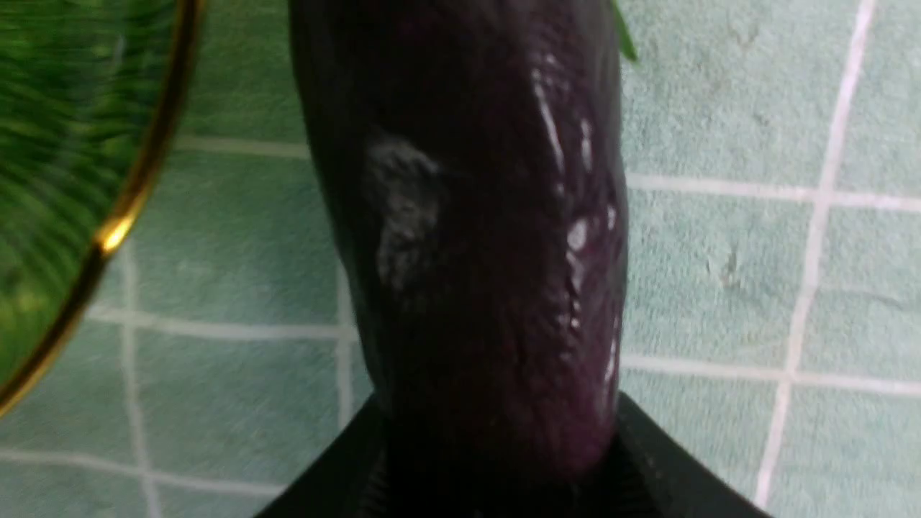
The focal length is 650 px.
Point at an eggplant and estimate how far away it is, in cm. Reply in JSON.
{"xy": [458, 92], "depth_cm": 7.8}
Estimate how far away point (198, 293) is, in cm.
13.0
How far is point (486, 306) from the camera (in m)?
0.083
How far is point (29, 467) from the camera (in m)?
0.141
